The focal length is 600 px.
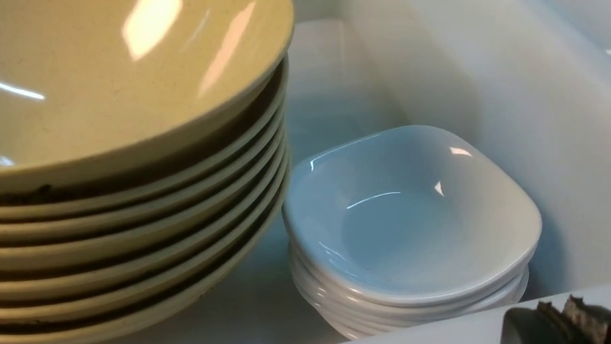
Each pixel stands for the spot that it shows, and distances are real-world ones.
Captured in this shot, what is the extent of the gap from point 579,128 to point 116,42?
26.5cm

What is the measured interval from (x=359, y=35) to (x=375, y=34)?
0.144ft

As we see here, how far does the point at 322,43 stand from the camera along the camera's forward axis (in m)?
0.589

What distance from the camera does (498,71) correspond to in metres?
0.365

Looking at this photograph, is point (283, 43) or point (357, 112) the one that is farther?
point (357, 112)

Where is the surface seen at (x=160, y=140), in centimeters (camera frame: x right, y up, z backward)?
(-5.2, 1.1, -21.9)

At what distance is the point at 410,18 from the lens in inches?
18.60

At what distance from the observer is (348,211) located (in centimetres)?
35.0

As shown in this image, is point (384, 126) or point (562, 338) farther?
point (384, 126)

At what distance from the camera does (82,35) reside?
368 mm

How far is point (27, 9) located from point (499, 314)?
31.2cm

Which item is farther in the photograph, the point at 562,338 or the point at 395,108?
the point at 395,108

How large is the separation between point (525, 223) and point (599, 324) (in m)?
0.224

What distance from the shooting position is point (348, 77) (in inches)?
21.47

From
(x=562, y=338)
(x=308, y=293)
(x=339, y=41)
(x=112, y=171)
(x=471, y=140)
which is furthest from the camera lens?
(x=339, y=41)

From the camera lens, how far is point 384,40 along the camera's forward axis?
0.530 m

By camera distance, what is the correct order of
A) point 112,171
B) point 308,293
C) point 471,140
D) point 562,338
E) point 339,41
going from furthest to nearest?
point 339,41
point 471,140
point 308,293
point 112,171
point 562,338

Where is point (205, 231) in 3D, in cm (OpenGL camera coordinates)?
(-4.2, -2.5, -25.7)

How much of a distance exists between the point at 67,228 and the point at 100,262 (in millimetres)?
25

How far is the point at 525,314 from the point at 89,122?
308 millimetres

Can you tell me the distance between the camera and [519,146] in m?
0.355

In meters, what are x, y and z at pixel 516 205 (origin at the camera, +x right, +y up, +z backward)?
(0.116, -0.018, -0.328)

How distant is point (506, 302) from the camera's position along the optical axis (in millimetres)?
300
